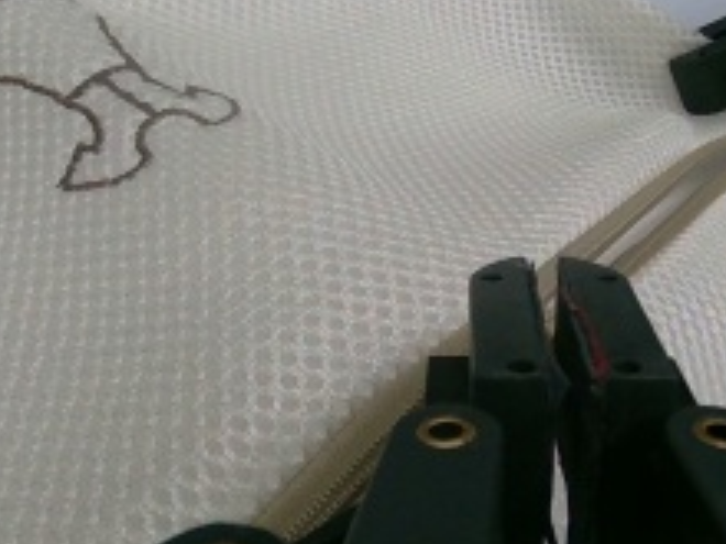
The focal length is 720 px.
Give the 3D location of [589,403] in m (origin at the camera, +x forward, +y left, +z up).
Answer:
(0.078, -0.026, -0.015)

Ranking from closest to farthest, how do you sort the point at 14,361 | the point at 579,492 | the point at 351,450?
the point at 579,492 < the point at 351,450 < the point at 14,361

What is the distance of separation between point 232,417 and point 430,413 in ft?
0.265

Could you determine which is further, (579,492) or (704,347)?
(704,347)

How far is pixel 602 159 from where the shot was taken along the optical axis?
22.0 centimetres

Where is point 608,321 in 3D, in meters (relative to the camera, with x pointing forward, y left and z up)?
(0.086, -0.031, -0.006)

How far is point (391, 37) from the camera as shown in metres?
0.265

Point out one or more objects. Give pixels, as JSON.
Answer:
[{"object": "zipper", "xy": [648, 215]}]

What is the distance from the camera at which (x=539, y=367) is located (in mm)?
78

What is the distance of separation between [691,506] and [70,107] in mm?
196

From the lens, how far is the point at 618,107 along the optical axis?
25.6 cm

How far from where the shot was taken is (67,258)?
18.6cm

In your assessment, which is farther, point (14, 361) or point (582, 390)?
point (14, 361)

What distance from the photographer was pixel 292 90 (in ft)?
0.799

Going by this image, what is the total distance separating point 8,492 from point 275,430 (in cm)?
5.7

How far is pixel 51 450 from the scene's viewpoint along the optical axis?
156 millimetres

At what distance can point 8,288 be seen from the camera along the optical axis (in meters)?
0.182

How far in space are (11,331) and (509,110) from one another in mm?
168
